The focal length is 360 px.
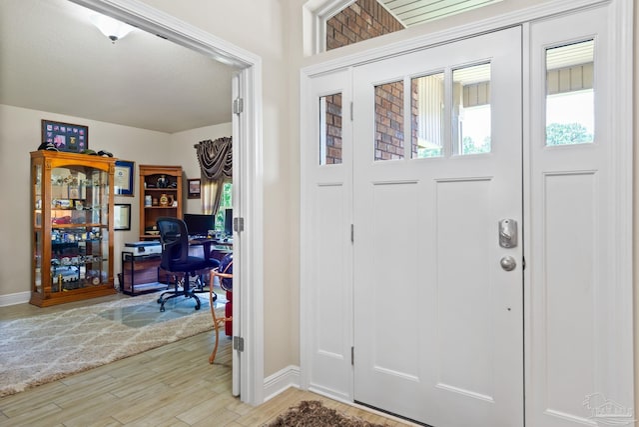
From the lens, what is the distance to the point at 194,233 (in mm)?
5512

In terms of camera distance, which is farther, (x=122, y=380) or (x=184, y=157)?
(x=184, y=157)

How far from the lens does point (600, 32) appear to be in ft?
4.94

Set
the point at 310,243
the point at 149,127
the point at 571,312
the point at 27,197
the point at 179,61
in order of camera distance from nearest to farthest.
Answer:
1. the point at 571,312
2. the point at 310,243
3. the point at 179,61
4. the point at 27,197
5. the point at 149,127

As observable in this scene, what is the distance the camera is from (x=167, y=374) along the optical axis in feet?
8.71

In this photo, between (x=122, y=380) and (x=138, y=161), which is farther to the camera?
(x=138, y=161)

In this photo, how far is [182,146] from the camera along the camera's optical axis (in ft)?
20.4

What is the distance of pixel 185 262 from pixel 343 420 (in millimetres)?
3102

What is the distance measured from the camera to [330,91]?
2252 mm

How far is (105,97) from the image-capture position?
440 cm

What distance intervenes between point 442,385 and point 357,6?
230cm

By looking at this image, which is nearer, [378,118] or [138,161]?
[378,118]

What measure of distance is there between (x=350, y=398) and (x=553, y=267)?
1.34m

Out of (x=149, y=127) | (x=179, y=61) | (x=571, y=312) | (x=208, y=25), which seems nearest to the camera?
(x=571, y=312)

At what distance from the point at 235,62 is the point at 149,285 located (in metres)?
4.49

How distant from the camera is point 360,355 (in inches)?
84.4

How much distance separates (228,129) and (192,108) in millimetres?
805

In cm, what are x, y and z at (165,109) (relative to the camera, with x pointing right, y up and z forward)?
(-211, 142, 492)

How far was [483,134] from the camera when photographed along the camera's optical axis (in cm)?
178

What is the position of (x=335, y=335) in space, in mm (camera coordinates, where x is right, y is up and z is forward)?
(103, -758, 2240)

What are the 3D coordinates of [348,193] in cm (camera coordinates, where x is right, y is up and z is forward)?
(18, 12, 218)

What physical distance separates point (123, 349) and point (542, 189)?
333 centimetres

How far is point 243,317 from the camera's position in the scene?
86.8 inches
